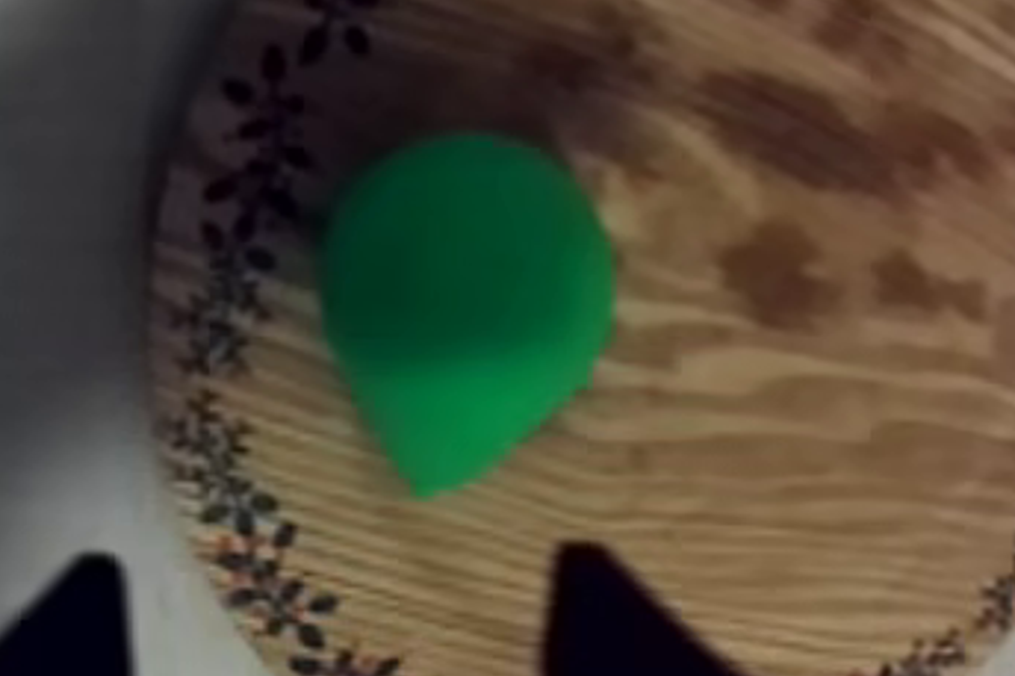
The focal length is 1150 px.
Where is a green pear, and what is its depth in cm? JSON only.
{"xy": [467, 308], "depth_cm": 22.7}
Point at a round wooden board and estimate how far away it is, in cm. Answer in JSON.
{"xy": [839, 157], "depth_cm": 27.8}
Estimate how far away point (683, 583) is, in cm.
30.7
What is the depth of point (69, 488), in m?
0.277
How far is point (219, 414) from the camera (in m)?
0.266
